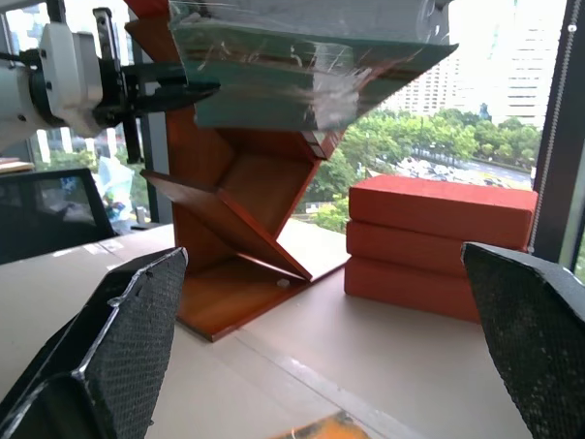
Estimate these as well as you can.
(1) The book @ (310,52) or the spot at (331,139): which one is nearer the camera?
Solution: The book @ (310,52).
(2) So how far away from us is the spot at (114,240) in this picture? (Unit: mm) Roughly is fine.
Solution: Roughly 810 mm.
(3) Is the spot at (353,56) out past 380 mm from the camera? Yes or no?
Solution: No.
(4) What's the distance from my viewpoint to the spot at (254,360)? (Unit: mm) Roughly is fine.
Solution: Roughly 428 mm.
(5) How far from the spot at (331,92) is the book @ (310,52)? (Unit: mm) Roughly is fine.
Solution: Roughly 68 mm.
